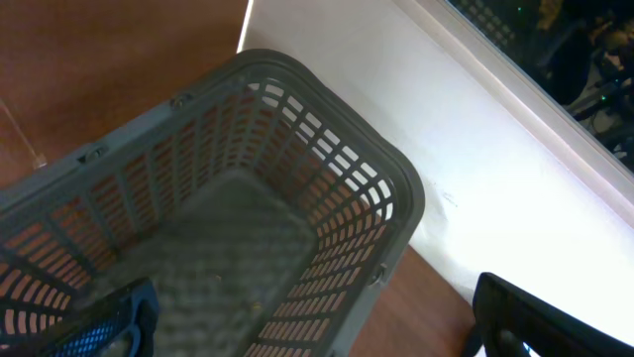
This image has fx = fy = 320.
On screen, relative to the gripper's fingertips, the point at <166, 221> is higher.
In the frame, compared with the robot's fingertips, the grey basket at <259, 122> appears higher.
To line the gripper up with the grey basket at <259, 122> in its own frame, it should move 95mm left and 72mm down.
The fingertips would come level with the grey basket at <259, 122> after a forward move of 428mm.
